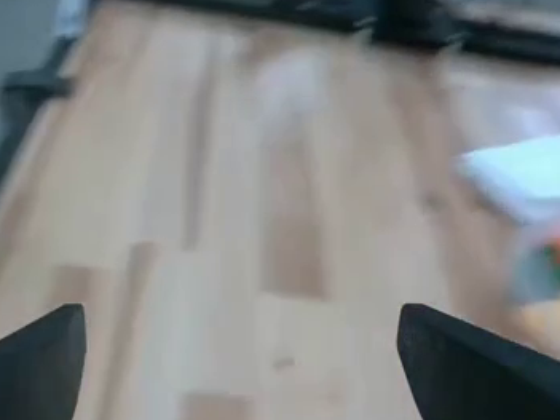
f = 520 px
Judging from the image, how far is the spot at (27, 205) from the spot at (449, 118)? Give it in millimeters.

About 410 millimeters.

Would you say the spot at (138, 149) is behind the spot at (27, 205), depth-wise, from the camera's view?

Yes.

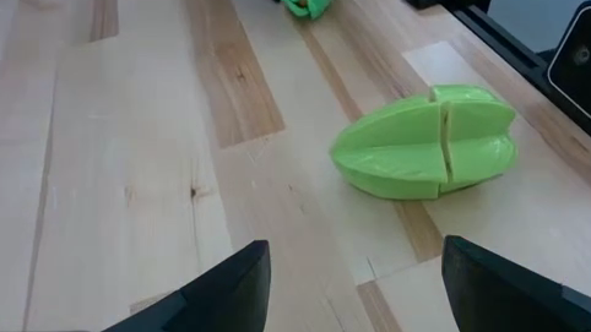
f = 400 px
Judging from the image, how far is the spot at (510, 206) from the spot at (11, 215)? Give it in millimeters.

About 248 millimeters.

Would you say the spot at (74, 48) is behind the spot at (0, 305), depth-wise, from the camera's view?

Yes.

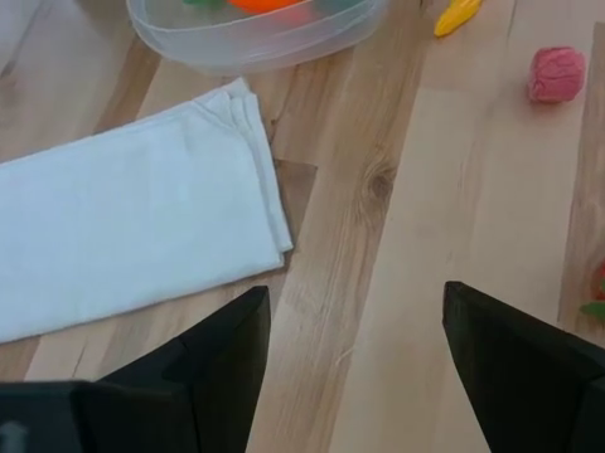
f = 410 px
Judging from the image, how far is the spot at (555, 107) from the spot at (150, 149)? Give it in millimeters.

About 238 millimeters.

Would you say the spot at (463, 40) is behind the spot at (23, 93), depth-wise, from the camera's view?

No.

